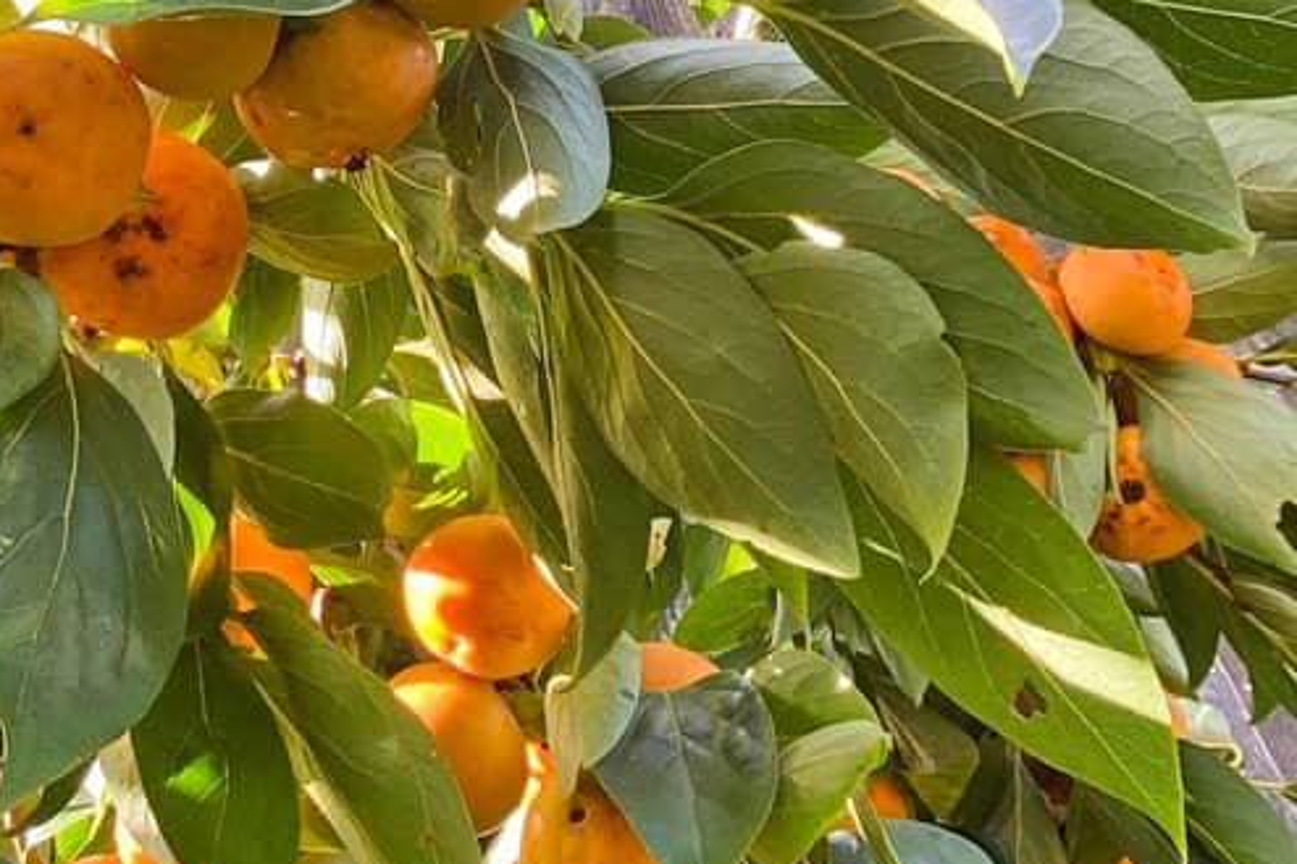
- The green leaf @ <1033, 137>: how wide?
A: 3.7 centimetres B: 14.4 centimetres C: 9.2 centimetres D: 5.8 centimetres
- D
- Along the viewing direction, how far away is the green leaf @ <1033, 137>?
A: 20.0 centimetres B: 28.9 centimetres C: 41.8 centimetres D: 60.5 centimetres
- D
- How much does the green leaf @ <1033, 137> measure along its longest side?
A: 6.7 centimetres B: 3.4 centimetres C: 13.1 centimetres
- C
